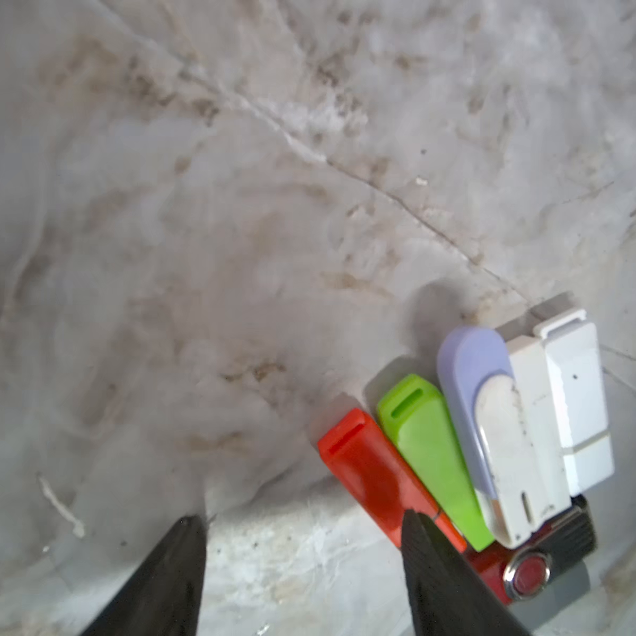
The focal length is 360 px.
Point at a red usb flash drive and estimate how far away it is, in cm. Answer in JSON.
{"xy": [358, 451], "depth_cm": 8.8}
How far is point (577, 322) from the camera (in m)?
0.096
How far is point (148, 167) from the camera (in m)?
0.072
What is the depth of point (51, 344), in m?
0.074
